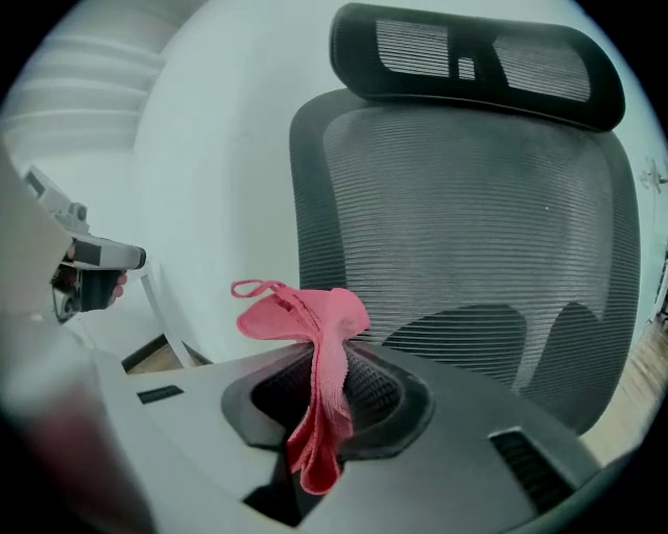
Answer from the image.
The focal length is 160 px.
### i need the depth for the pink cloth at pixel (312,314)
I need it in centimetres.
I'd say 9.9 centimetres.

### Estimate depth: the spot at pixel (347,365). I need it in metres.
Estimated at 0.088 metres.

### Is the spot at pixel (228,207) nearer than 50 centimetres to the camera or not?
Yep.

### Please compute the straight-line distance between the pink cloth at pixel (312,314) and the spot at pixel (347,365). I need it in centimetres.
It's about 3.9 centimetres.

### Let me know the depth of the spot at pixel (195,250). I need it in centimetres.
Its depth is about 39.2 centimetres.

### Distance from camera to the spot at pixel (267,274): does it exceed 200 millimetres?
Yep.

